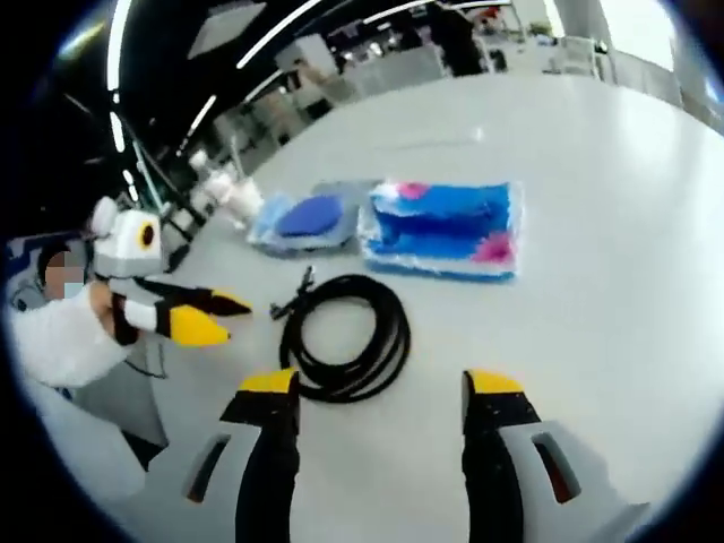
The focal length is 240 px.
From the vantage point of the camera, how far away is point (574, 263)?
13.5cm

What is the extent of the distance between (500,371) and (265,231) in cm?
34.3

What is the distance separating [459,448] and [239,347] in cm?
22.8

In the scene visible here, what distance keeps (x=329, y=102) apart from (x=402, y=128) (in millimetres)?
2888

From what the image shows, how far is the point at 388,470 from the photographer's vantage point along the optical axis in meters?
0.105

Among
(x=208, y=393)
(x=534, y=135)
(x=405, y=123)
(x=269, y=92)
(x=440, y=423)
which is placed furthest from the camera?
(x=269, y=92)

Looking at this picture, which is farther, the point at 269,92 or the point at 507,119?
the point at 269,92

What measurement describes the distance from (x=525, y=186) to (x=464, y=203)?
0.298ft

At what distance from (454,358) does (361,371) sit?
6.0 centimetres

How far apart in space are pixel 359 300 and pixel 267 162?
782mm

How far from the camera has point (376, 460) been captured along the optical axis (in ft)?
0.364

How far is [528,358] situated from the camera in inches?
4.56

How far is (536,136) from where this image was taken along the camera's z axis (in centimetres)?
24.6

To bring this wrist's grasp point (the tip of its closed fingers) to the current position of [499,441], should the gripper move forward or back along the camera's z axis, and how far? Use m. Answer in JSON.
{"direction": "back", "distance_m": 0.076}

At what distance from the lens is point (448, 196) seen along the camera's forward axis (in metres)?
0.214

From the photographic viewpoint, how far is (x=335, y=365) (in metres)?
0.154

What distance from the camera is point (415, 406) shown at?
5.00 inches

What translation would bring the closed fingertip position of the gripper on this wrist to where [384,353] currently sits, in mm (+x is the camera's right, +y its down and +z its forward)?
(-5, 5, 28)

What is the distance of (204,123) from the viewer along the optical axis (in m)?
3.180

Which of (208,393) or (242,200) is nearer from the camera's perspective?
(208,393)

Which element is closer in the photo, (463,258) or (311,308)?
(463,258)

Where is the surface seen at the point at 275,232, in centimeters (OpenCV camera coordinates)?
(-14.2, -4.7, 32.2)

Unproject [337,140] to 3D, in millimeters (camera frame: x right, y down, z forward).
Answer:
(-91, -306, 530)

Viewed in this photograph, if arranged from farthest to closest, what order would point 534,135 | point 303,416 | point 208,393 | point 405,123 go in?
point 405,123 > point 534,135 > point 208,393 > point 303,416

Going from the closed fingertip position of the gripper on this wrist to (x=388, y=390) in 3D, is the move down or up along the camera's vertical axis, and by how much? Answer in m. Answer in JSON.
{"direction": "down", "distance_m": 0.026}

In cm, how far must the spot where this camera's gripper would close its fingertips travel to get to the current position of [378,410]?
3.9

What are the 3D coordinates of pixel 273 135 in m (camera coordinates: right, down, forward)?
(-1.930, -2.474, 3.791)
